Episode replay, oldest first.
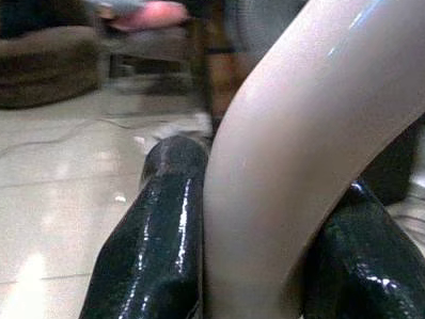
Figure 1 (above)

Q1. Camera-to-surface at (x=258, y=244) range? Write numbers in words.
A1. seven centimetres

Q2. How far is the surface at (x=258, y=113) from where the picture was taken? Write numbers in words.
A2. six centimetres

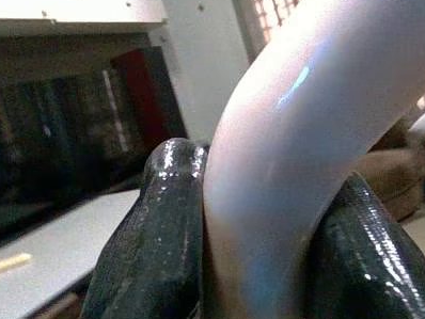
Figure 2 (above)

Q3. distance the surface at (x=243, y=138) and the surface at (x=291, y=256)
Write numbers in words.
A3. two centimetres

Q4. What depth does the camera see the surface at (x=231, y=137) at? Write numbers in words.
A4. seven centimetres

